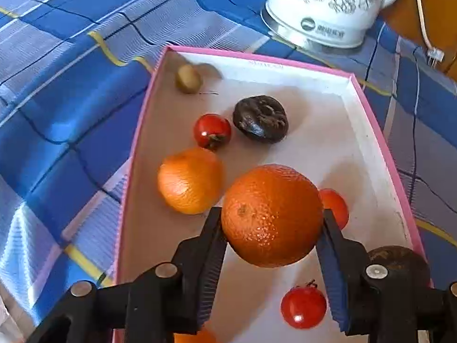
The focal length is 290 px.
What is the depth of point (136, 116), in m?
0.206
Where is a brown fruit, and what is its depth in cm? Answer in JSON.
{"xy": [397, 260], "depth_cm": 16.0}
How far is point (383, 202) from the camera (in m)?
0.215
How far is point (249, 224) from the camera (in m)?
0.095
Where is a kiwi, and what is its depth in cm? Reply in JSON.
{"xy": [189, 77], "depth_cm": 23.1}
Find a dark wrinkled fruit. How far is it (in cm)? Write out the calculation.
Pixel: (260, 117)
Edges: (233, 110), (288, 126)
Span in the image = sqrt((288 - 233)**2 + (126 - 110)**2) = 57 px
Actual span ~ 4.4 cm
Depth = focal length * actual span / span in the image = 290 * 4.4 / 57 = 22.4 cm
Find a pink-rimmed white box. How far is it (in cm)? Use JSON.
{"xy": [363, 106], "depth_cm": 25.9}
